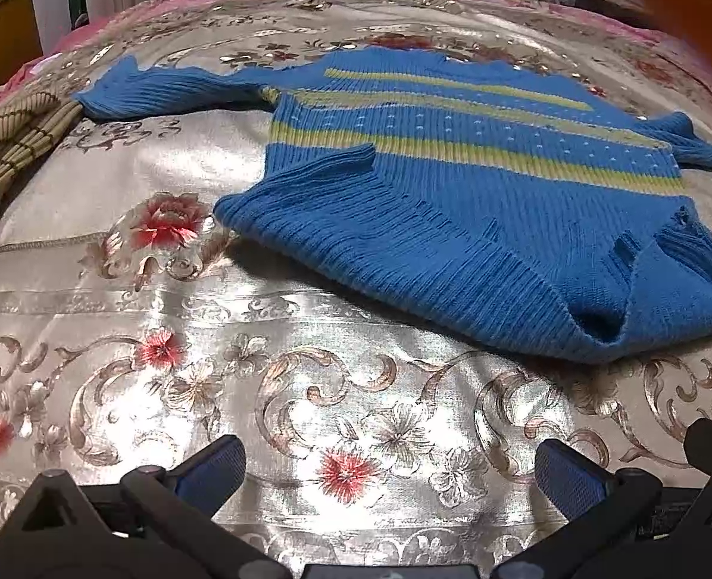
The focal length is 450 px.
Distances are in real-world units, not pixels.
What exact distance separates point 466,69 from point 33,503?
505 millimetres

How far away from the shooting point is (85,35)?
32.43 inches

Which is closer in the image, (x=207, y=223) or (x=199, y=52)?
(x=207, y=223)

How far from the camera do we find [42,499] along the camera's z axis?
0.070 m

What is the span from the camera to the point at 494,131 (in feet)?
0.997

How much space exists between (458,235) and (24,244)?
289 millimetres

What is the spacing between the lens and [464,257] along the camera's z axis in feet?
0.664

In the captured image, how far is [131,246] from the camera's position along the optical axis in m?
0.238

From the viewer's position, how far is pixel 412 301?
0.197 meters

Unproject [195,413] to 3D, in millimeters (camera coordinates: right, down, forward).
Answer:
(-69, 51, 174)

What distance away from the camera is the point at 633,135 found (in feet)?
1.123

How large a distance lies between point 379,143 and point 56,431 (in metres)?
0.260

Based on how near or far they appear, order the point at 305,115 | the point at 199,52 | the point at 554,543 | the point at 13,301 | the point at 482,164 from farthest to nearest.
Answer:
1. the point at 199,52
2. the point at 305,115
3. the point at 482,164
4. the point at 13,301
5. the point at 554,543

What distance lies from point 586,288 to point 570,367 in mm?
39

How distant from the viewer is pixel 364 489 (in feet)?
0.502

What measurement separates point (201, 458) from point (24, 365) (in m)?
0.153

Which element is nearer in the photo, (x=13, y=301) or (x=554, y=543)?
(x=554, y=543)

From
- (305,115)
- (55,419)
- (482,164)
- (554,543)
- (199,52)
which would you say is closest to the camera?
(554,543)

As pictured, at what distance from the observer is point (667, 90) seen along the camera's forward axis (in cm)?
60.6

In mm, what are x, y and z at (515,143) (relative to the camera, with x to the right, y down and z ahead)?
(114, -110, 301)

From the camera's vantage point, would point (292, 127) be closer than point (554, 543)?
No

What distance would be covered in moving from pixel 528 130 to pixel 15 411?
379 mm

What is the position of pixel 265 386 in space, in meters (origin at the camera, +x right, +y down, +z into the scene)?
(-0.039, 0.041, 0.184)
